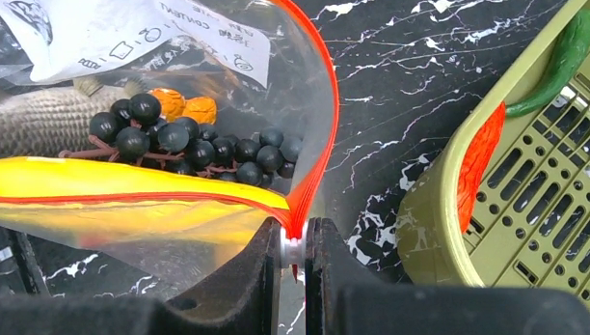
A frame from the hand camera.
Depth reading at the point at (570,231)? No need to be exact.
37 centimeters

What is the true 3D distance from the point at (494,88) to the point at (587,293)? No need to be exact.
25 centimeters

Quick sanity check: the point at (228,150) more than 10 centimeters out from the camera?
Yes

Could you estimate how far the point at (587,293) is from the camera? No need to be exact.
35 centimeters

